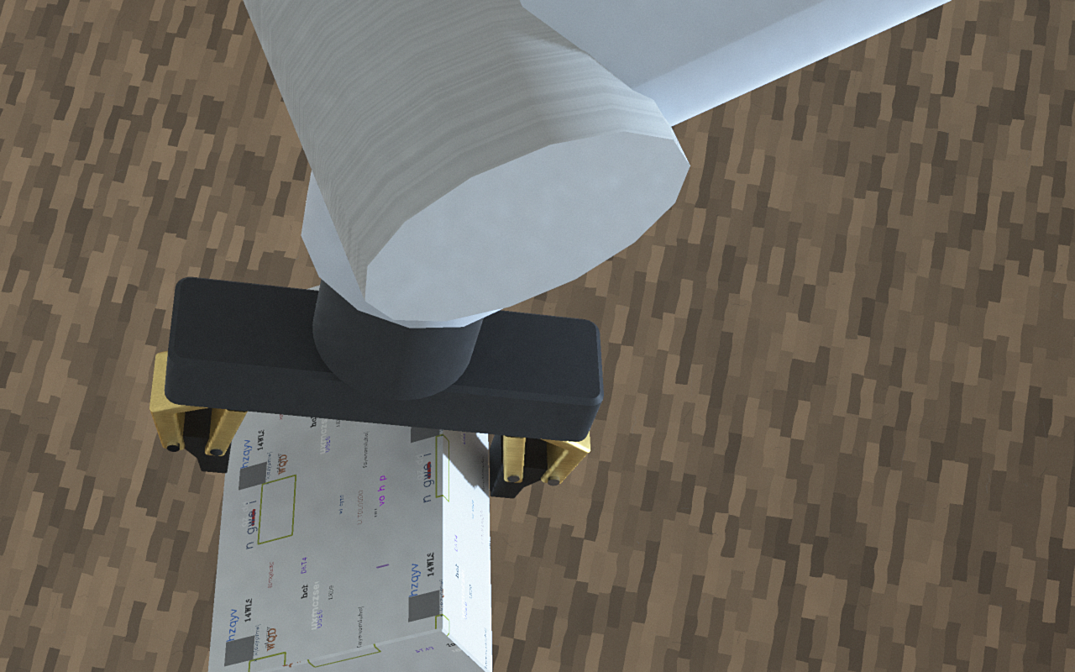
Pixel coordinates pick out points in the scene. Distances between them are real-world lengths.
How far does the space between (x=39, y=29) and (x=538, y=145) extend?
1.925m

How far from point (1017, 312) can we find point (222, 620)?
1.511 meters

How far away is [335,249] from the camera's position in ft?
1.723

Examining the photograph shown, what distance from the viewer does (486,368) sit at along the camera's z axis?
0.602 m

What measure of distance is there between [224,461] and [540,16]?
9.74 inches

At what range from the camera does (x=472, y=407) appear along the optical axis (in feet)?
1.979

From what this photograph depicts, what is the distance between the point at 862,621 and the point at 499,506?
41.4 cm

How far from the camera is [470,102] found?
44.8 cm

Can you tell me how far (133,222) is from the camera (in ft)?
6.997

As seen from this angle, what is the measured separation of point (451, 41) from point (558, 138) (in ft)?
0.127

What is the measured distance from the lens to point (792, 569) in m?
1.924

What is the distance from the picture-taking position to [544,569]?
194.9 cm

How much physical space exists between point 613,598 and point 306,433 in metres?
1.300

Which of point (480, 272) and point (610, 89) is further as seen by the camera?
point (480, 272)

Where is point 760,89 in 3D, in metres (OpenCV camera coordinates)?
(0.265, -0.293, 2.111)

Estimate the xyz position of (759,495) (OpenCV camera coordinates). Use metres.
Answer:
(0.244, 0.175, 1.953)

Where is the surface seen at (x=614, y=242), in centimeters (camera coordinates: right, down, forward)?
(2.2, -2.7, 51.7)

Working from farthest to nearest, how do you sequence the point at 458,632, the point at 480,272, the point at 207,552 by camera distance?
1. the point at 207,552
2. the point at 458,632
3. the point at 480,272

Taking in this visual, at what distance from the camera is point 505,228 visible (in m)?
0.478

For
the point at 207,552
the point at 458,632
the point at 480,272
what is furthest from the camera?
the point at 207,552

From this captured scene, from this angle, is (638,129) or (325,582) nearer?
(638,129)

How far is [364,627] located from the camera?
1.992 ft

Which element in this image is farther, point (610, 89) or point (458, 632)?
point (458, 632)
